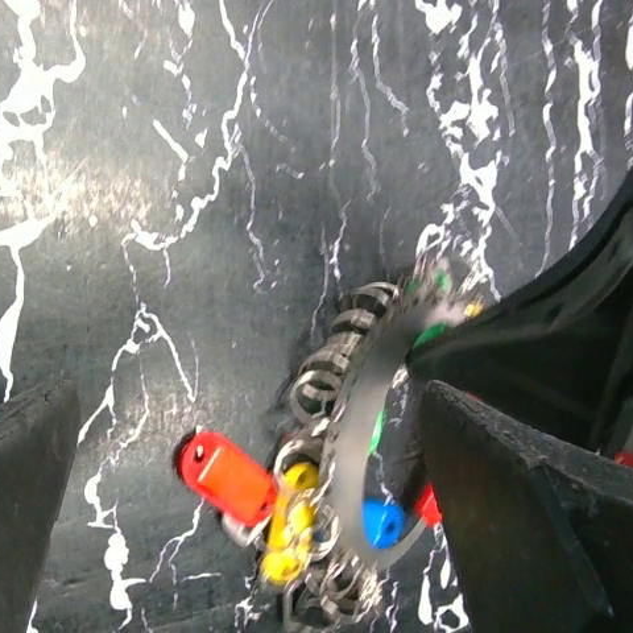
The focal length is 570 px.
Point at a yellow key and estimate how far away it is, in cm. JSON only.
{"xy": [284, 563], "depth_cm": 23.7}
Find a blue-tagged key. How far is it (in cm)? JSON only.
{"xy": [384, 517], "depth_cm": 26.5}
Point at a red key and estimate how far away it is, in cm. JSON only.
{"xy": [226, 475], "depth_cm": 21.9}
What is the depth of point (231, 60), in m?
0.21
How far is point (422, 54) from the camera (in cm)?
26.6
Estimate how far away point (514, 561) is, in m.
0.10
